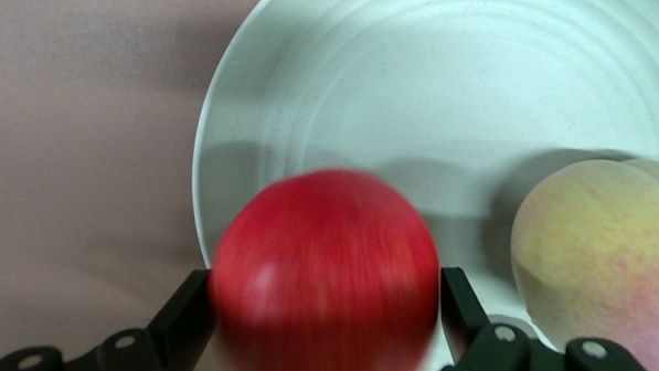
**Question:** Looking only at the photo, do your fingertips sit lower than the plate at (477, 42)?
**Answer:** Yes.

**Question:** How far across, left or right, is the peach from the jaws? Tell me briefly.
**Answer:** About 3 inches to the right, I think.

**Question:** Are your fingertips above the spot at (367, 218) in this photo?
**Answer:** No.

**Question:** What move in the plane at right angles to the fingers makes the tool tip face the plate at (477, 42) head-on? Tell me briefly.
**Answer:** 2 inches to the right and 4 inches up.

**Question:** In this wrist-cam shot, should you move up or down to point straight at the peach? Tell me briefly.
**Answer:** In the picture, up.

